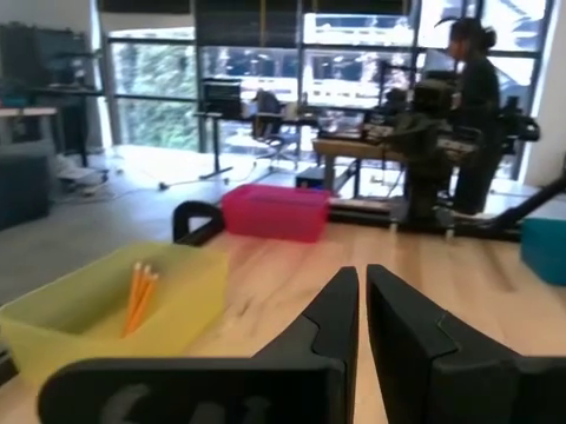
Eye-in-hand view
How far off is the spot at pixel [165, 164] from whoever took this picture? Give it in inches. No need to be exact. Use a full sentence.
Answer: Looking through the camera, the spot at pixel [165, 164] is about 183 inches away.
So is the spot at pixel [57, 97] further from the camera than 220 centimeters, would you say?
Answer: Yes.
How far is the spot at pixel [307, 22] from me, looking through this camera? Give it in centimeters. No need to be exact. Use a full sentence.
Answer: The depth of the spot at pixel [307, 22] is 374 centimeters.
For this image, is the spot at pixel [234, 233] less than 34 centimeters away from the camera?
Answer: No.
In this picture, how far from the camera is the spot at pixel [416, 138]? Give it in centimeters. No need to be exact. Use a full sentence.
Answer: Measured from the camera, the spot at pixel [416, 138] is 53 centimeters away.
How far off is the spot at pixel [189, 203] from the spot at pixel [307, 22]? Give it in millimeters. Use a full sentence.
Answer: Measured in 3D, the distance from the spot at pixel [307, 22] to the spot at pixel [189, 203] is 3560 millimeters.
